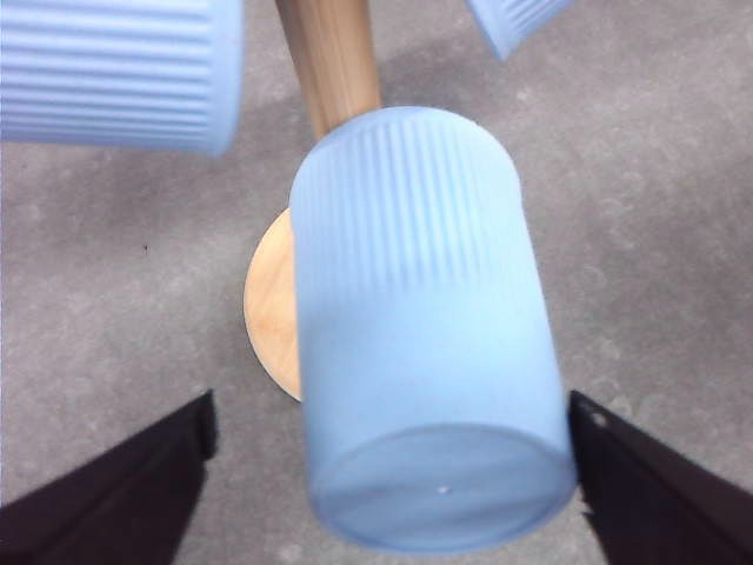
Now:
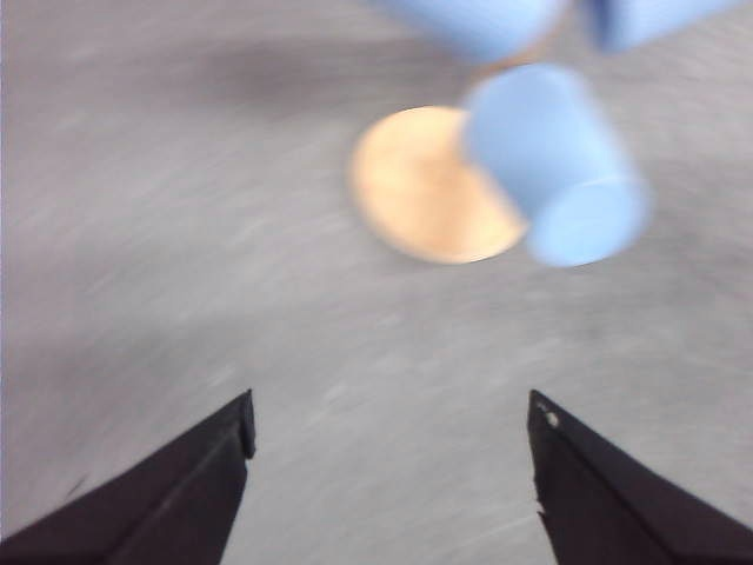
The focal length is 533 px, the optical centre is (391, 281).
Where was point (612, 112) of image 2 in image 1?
[645, 102]
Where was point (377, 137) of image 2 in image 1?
[269, 243]
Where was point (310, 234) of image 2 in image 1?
hidden
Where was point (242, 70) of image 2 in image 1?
[101, 192]
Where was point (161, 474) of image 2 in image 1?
on the gripper
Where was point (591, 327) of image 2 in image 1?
hidden
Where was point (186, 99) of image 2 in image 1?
[28, 253]
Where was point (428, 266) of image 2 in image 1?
hidden
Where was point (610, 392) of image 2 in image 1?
out of view
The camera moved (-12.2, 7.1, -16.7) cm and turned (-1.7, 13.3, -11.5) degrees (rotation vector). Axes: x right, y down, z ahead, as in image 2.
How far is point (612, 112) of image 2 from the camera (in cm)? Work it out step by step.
Match in image 1: (645, 102)
Lens distortion: small
Corrected for the turn = (645, 102) rotated by (1.7, -13.3, 11.5) degrees = (537, 139)
Parallax in x = 537 - 612 = -75 px
Pixels from centre = 537 - 391 = 146 px
Depth = (focal length * move right - pixels from centre * move ahead) / parallax = (533 * (-12.2) - 146 * (-16.7)) / (-75) = (-6502.6 - (-2438.2)) / (-75) = -4064.4 / (-75) = 54.2 cm
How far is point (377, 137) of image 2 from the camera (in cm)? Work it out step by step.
Match in image 1: (269, 243)
Lens distortion: small
Corrected for the turn = (269, 243) rotated by (1.7, -13.3, 11.5) degrees = (142, 184)
Parallax in x = 142 - 377 = -235 px
Pixels from centre = 142 - 391 = -249 px
Depth = (focal length * move right - pixels from centre * move ahead) / parallax = (533 * (-12.2) - (-249) * (-16.7)) / (-235) = (-6502.6 - 4158.3) / (-235) = -10660.9 / (-235) = 45.4 cm
